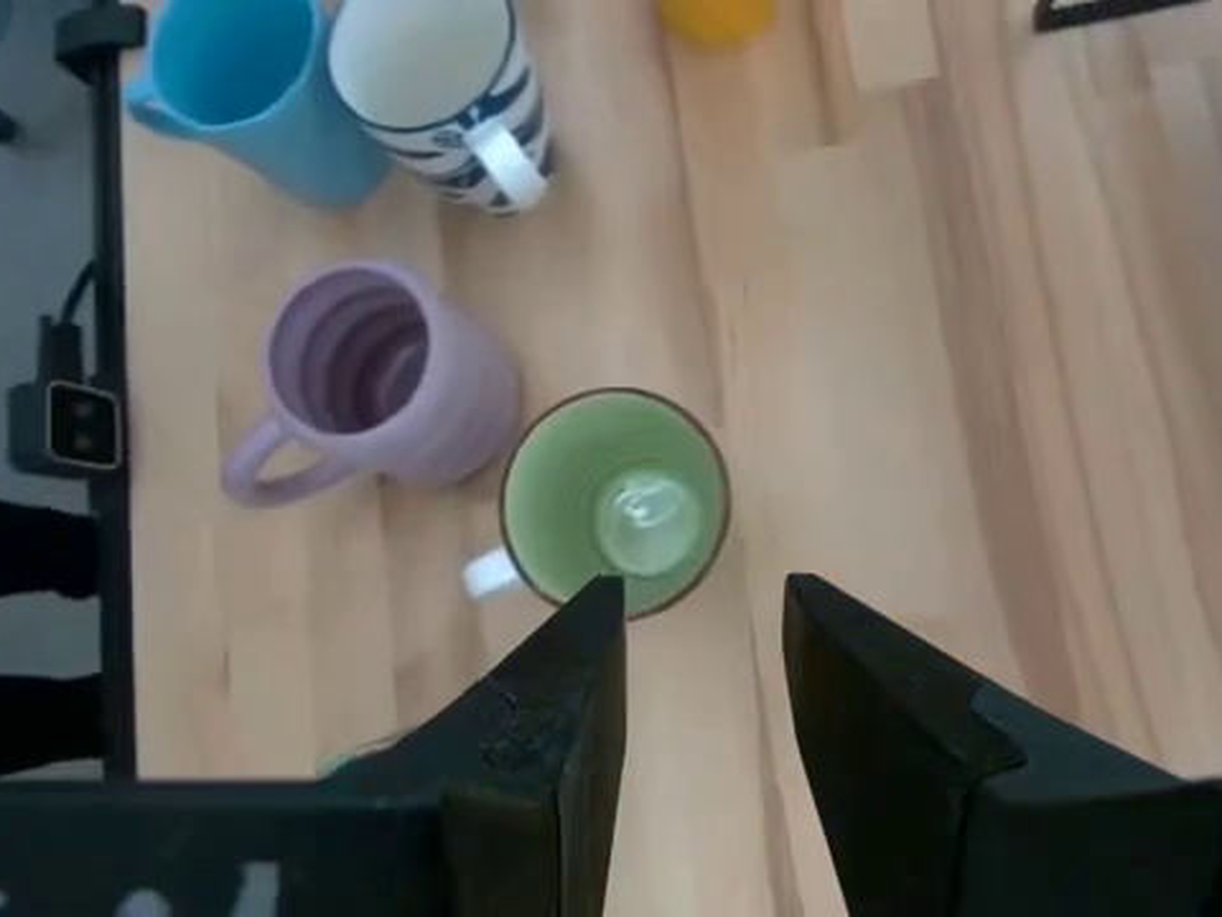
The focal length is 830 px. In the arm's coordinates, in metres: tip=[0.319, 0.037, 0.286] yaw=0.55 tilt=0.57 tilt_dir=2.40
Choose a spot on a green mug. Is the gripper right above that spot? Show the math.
Green mug: at (609, 500)
Spot straight below the gripper: (768, 617)
Error right in the picture ≈ -0.075 m
Error up in the picture ≈ 0.057 m
Picture right, in the arm's axes = (cos(yaw), sin(yaw)) = (cos(0.55), sin(0.55)) = (0.853, 0.523)
Picture up, in the arm's axes = (-sin(yaw), cos(yaw)) = (-0.523, 0.853)
Move = error right × picture right + error up × picture up = -0.075 × (0.853, 0.523) + 0.057 × (-0.523, 0.853) = (-0.094, 0.009) m
Target = tip + move = (0.319, 0.037) + (-0.094, 0.009) = (0.225, 0.046) m
Distance to move = √((-0.094)² + 0.009²) = 0.094 m
Lined up (within 0.02 m)? 0.094 ≥ 0.02, so no
